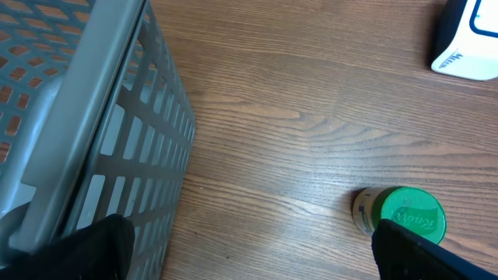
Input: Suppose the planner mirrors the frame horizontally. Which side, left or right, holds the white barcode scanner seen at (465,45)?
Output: left
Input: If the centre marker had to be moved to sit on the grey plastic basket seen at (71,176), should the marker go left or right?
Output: left
